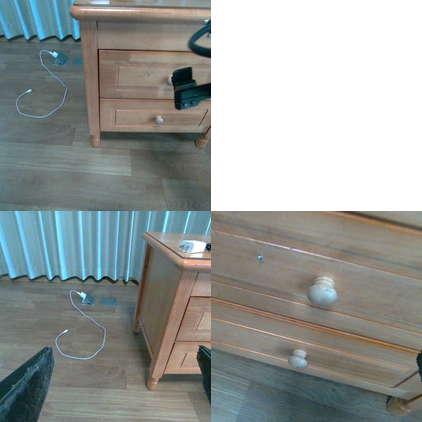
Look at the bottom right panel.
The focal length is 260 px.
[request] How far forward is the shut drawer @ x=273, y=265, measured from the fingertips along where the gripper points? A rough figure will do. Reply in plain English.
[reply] That'd be 13 cm.
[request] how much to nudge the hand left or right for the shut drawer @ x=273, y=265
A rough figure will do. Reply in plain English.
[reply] About 2 cm left, I think.
